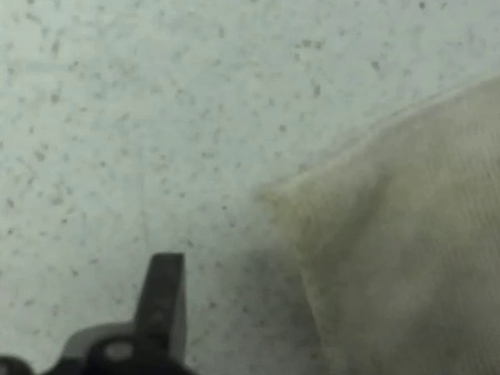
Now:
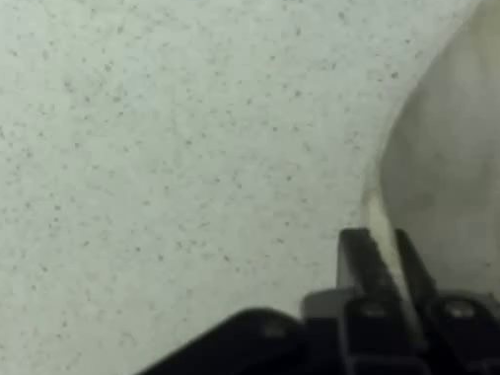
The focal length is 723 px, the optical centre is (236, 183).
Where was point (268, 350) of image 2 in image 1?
on the gripper
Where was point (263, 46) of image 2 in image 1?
[269, 116]
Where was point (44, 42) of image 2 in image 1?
out of view
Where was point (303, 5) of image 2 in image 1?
[322, 56]
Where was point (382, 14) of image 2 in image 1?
[429, 65]
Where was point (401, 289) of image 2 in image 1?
on the gripper
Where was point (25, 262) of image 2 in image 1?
out of view
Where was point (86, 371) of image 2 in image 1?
out of view
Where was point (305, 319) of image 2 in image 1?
on the gripper
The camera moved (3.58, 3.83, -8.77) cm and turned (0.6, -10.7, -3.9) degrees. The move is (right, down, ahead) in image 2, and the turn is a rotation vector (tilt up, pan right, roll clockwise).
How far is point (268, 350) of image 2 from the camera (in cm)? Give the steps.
Same point in image 1: it moves with the camera, so can't triangulate
Estimated depth ~ 11.4 cm
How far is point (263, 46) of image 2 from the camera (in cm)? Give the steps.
Same point in image 1: (269, 116)
Lens distortion: small
Without the rotation = (269, 116) rotated by (-0.6, 10.7, 3.9) degrees = (411, 129)
Disparity in x = 411 - 263 = 148 px
Pixels from centre = 411 - 236 = 175 px
Depth = (focal length * move right - pixels from centre * move ahead) / disparity = (723 * 3.58 - 175 * (-8.77)) / 148 = (2588.34 - (-1534.75)) / 148 = 4123.09 / 148 = 27.9 cm
